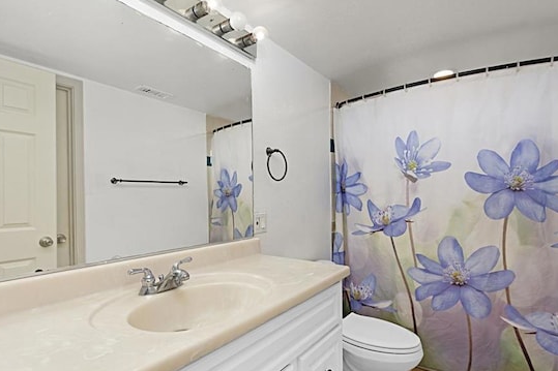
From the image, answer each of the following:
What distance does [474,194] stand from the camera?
170cm

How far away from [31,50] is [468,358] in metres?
2.52

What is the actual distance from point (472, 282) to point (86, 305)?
6.31 ft

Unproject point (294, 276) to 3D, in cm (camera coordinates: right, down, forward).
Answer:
(6, 35, 112)

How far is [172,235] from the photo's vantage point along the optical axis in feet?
4.15

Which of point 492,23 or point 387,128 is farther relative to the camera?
point 387,128

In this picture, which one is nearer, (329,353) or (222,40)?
(329,353)

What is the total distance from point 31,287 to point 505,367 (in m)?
2.27

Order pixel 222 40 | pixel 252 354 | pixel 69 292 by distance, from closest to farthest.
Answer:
pixel 252 354
pixel 69 292
pixel 222 40

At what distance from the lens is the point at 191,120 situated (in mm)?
1400

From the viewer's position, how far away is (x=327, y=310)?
1116 millimetres

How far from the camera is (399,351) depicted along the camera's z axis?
144 cm

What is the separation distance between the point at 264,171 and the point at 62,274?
1.03 m

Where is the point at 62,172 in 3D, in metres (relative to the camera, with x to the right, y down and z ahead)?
(-0.69, -0.04, 0.98)

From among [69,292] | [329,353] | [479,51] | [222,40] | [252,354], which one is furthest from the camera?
[479,51]

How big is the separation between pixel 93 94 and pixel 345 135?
1.61m

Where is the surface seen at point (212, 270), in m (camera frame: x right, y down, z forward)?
(-0.28, 0.36, 1.27)

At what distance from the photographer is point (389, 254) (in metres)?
1.99

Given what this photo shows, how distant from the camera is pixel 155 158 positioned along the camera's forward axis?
1245 mm

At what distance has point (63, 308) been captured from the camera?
849 mm

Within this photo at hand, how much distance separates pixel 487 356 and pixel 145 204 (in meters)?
2.05

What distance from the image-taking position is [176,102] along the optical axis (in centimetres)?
134

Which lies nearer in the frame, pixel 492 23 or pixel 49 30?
pixel 49 30
